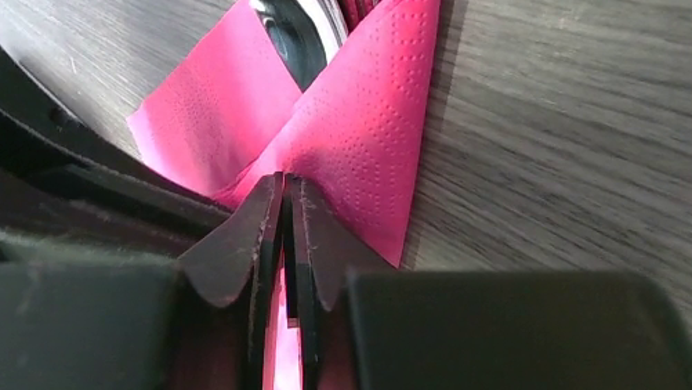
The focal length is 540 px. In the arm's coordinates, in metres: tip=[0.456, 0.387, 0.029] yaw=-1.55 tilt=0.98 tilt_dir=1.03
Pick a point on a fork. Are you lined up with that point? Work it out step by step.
Fork: at (358, 10)
Going straight down, the gripper lands at: (315, 179)
Error right in the picture ≈ 0.018 m
Error up in the picture ≈ 0.052 m
Picture right, in the arm's axes = (cos(yaw), sin(yaw)) = (cos(-1.55), sin(-1.55)) = (0.021, -1.000)
Picture up, in the arm's axes = (-sin(yaw), cos(yaw)) = (1.000, 0.021)
Move = error right × picture right + error up × picture up = 0.018 × (0.021, -1.000) + 0.052 × (1.000, 0.021) = (0.052, -0.017) m
New position = tip + move = (0.456, 0.387) + (0.052, -0.017) = (0.508, 0.370) m
Distance to move = √(0.052² + (-0.017)²) = 0.055 m
Lined up (within 0.02 m)? 0.055 ≥ 0.02, so no
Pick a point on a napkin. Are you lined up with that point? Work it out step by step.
Napkin: at (229, 121)
Going straight down, the gripper lands at: (315, 179)
Error right in the picture ≈ -0.038 m
Error up in the picture ≈ 0.006 m
Picture right, in the arm's axes = (cos(yaw), sin(yaw)) = (cos(-1.55), sin(-1.55)) = (0.021, -1.000)
Picture up, in the arm's axes = (-sin(yaw), cos(yaw)) = (1.000, 0.021)
Move = error right × picture right + error up × picture up = -0.038 × (0.021, -1.000) + 0.006 × (1.000, 0.021) = (0.005, 0.038) m
New position = tip + move = (0.456, 0.387) + (0.005, 0.038) = (0.461, 0.425) m
Distance to move = √(0.005² + 0.038²) = 0.038 m
Lined up (within 0.02 m)? 0.038 ≥ 0.02, so no
